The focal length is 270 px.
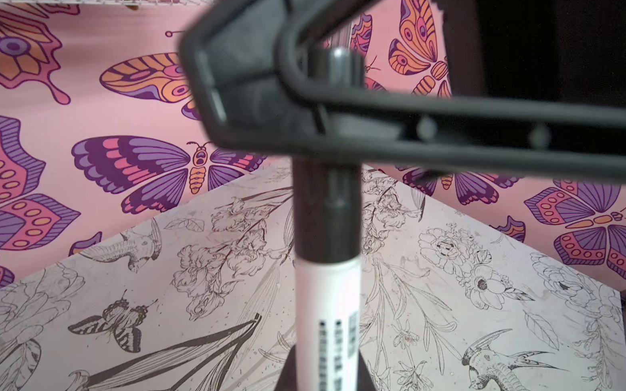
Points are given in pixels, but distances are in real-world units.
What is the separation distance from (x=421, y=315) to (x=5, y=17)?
1.976 feet

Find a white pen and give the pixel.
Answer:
[329, 305]

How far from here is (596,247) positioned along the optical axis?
491 millimetres

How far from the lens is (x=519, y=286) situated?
44.5cm

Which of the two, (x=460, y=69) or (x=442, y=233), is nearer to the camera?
(x=460, y=69)

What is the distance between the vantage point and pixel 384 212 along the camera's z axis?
1.866 feet

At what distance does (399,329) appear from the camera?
37.1cm

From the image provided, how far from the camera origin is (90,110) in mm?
390

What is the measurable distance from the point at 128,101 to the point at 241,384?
1.313ft

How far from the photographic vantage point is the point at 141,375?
30.6 centimetres

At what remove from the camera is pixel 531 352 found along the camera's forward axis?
0.358 m

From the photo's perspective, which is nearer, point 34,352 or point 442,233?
point 34,352

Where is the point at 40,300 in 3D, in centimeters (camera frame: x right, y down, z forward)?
(-35.8, 13.1, 36.5)

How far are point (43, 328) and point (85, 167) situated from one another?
0.669 feet

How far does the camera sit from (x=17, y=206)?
0.369 meters

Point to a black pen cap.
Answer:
(327, 210)

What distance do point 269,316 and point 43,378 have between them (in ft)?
0.803

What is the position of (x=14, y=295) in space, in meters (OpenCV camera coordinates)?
(-0.393, 0.125, 0.367)

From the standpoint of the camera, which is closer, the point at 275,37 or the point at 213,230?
the point at 275,37
